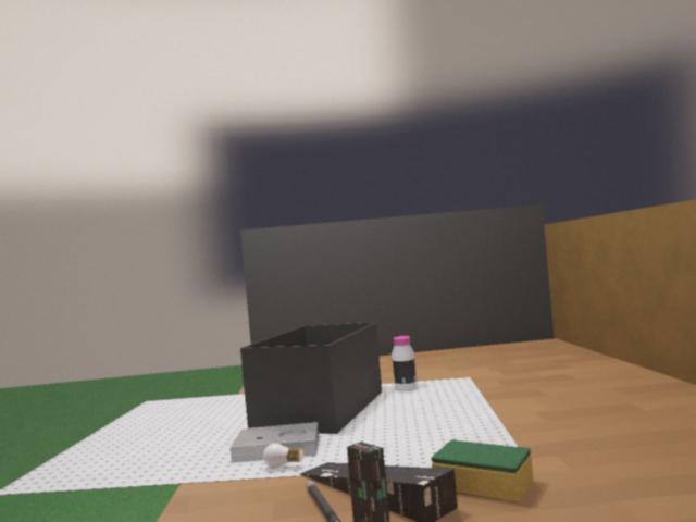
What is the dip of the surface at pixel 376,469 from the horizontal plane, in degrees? approximately 90°
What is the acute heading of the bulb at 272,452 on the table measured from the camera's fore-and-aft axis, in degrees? approximately 77°
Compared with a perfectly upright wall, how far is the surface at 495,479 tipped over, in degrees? approximately 1°
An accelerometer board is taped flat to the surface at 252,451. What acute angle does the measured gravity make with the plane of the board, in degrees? approximately 0°
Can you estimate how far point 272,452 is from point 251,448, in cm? approximately 5.4 centimetres
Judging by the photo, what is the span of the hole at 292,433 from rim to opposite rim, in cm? approximately 3.9 centimetres
